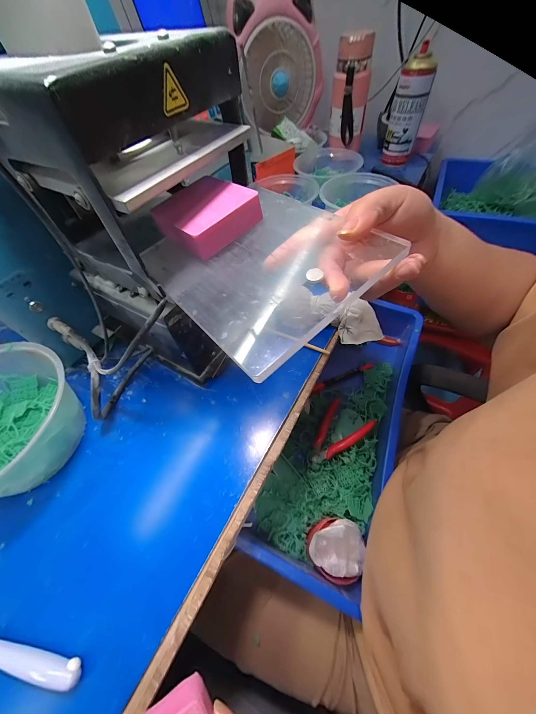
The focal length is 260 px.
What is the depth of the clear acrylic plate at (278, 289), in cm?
19.0
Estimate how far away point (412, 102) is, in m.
0.503
